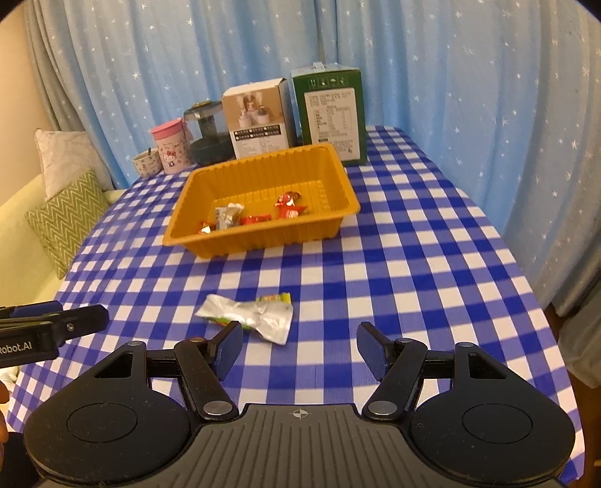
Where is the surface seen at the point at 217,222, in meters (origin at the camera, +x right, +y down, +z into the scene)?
(-0.135, -0.062, 0.440)

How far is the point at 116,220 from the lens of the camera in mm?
559

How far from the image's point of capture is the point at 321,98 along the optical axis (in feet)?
1.501

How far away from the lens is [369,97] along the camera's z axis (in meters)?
0.693

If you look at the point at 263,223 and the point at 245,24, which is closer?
the point at 263,223

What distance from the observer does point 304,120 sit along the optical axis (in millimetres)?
487

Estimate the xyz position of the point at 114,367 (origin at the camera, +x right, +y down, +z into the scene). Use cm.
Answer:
(-5.8, 3.4, 6.9)

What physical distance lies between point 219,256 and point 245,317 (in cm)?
14.6

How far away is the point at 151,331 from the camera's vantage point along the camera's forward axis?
326mm

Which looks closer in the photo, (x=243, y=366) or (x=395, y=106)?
(x=243, y=366)

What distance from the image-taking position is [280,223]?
34.7cm

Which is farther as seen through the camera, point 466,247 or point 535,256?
point 535,256

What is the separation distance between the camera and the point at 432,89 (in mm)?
638

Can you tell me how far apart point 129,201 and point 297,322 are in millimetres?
585

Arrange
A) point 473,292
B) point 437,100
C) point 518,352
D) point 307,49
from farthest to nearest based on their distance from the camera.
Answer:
point 437,100 > point 307,49 > point 473,292 > point 518,352

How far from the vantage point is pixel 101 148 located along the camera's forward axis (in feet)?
3.603

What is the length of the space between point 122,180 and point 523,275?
5.360 ft

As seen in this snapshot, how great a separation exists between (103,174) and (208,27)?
3.109 ft

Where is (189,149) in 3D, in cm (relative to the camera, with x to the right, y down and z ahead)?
(-29.3, -29.2, 66.6)

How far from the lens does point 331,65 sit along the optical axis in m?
0.563

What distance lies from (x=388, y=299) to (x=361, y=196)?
21.8 cm

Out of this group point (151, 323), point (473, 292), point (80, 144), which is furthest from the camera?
point (80, 144)

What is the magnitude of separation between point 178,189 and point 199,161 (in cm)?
11.2
